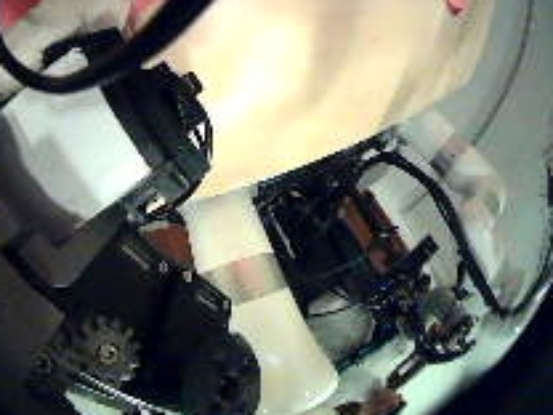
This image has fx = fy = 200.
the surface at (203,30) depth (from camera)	6.6 cm
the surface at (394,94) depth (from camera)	22.4 cm
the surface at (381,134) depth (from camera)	43.1 cm
